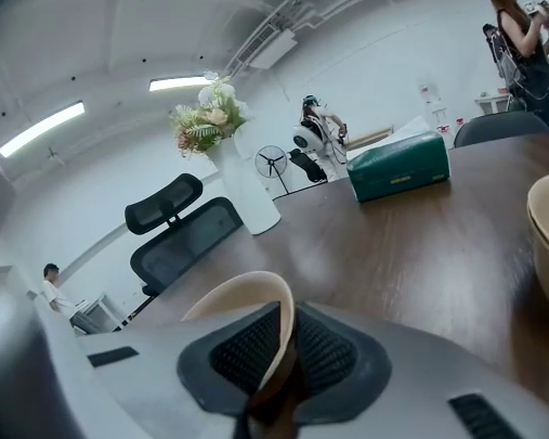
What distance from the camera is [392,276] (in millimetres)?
115

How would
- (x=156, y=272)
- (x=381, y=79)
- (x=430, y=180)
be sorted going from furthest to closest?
(x=381, y=79)
(x=156, y=272)
(x=430, y=180)

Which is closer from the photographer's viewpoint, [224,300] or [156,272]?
[224,300]

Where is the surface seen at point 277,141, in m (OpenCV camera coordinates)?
(0.052, -1.798, 3.579)

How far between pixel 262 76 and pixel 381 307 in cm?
426.4

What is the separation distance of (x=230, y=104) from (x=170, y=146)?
359.1 centimetres

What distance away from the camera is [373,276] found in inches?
5.02

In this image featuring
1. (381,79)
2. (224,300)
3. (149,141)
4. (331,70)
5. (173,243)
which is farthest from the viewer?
(149,141)

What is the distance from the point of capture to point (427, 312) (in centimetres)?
7.3

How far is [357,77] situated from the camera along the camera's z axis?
1957 mm

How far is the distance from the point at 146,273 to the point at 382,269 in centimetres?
77.8

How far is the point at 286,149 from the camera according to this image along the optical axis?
3.54 metres

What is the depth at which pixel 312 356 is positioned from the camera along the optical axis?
77 mm

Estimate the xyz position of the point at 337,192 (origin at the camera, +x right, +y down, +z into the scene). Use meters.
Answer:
(0.152, -0.066, 0.377)

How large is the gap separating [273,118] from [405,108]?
2.61 m

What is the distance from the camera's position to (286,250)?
10.13 inches

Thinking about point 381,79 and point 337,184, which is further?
point 381,79

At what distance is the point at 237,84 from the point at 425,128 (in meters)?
4.62

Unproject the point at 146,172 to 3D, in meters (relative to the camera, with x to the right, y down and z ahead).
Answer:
(-2.432, -0.874, 2.682)

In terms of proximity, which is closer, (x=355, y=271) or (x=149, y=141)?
(x=355, y=271)

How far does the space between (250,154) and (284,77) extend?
2085 millimetres

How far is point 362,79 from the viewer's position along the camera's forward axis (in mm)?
1936

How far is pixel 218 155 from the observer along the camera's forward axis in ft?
1.15
